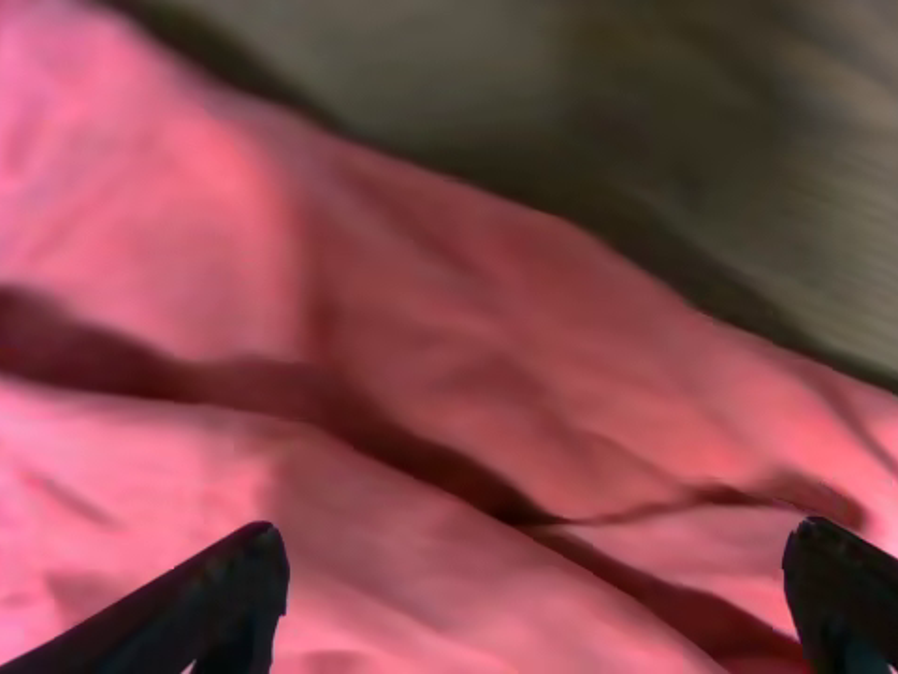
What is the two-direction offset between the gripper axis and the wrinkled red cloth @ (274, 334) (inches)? left by 2.6; up by 0.2
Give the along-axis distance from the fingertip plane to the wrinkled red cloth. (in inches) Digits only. 2.6
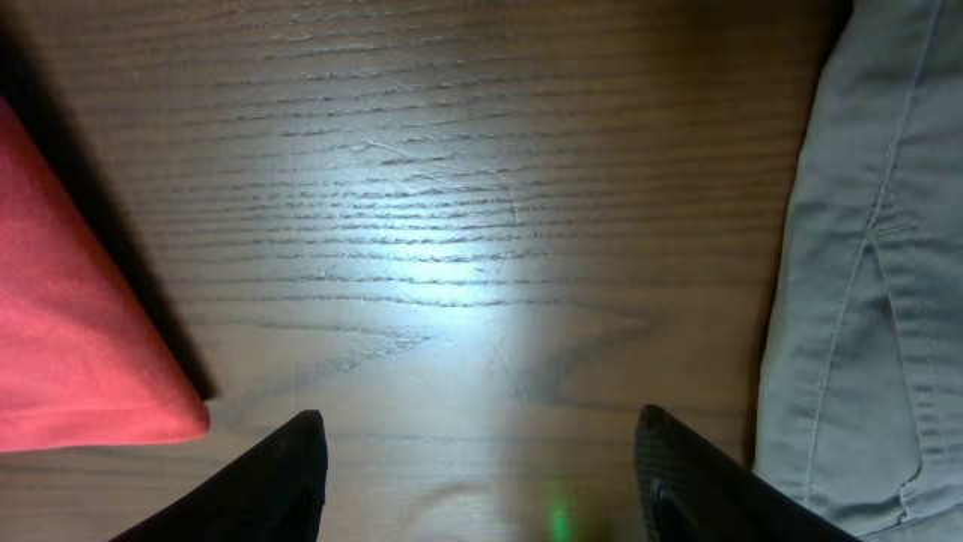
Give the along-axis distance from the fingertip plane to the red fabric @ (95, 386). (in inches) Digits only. 2.8
